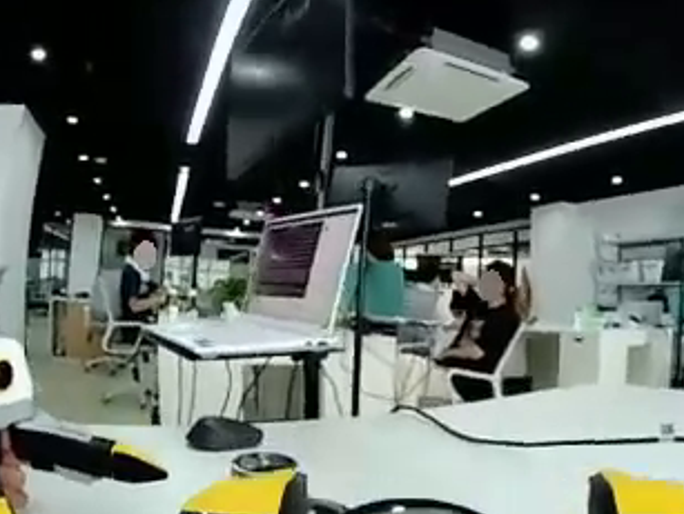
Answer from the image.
Q1. I wonder if the spot at x=633, y=172 is further away from the camera than the spot at x=339, y=381. Reply YES or NO.
A1. YES

Q2. Range to the spot at x=52, y=134? Answer in a sentence.
A2. From the viewpoint of this photo, the spot at x=52, y=134 is 5.00 metres away.

Q3. From where this photo was taken, how far away is the spot at x=132, y=337? Answer in a sentence.
A3. The camera sees the spot at x=132, y=337 at a depth of 3.35 metres.

Q4. Report the point-to-point distance between the spot at x=339, y=381 and the spot at x=504, y=30. Answer in a sentence.
A4. The direct distance between the spot at x=339, y=381 and the spot at x=504, y=30 works out to 2.68 metres.

Q5. What's the depth of the spot at x=504, y=30 in this frame? Answer in a sentence.
A5. The distance between the lens and the spot at x=504, y=30 is 3.02 metres.

Q6. Is it more than 13 metres from the camera to the spot at x=558, y=268? Reply YES or NO.
A6. NO

Q7. Checking: how far is the spot at x=558, y=268 from the spot at x=633, y=172? Answer in a sentence.
A7. The Euclidean distance from the spot at x=558, y=268 to the spot at x=633, y=172 measures 1.55 metres.

